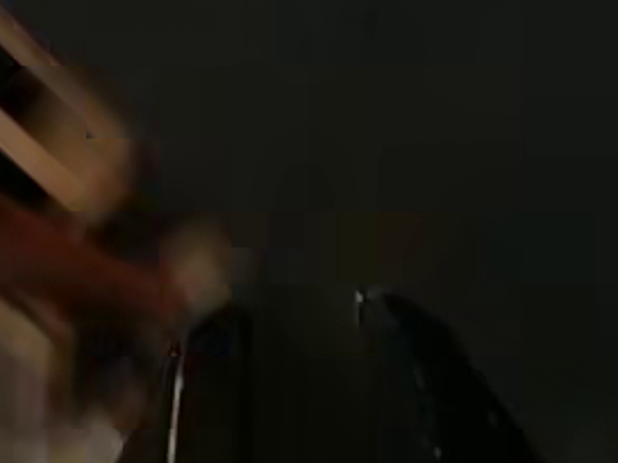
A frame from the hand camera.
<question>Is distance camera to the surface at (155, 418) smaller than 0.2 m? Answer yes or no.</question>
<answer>yes</answer>
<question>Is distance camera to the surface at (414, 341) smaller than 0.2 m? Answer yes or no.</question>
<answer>yes</answer>
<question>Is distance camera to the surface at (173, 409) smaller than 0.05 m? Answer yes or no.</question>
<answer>no</answer>
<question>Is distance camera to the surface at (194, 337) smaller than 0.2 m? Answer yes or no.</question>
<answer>yes</answer>
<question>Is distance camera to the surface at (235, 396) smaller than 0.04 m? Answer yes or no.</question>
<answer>no</answer>
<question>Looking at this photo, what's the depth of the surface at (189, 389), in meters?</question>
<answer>approx. 0.089 m</answer>
